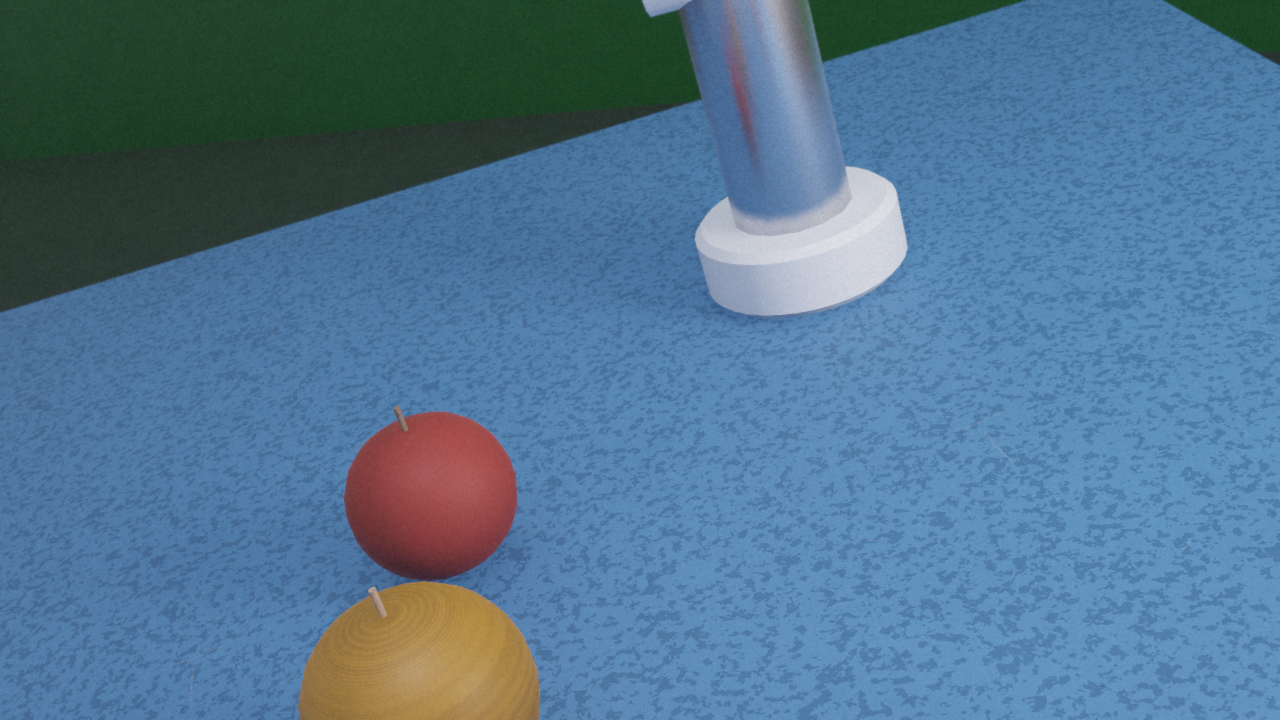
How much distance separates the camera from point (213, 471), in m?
approx. 0.742 meters
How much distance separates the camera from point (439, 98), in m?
approx. 3.236 meters
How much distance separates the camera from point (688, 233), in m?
approx. 0.835 meters
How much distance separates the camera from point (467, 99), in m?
approx. 3.203 meters
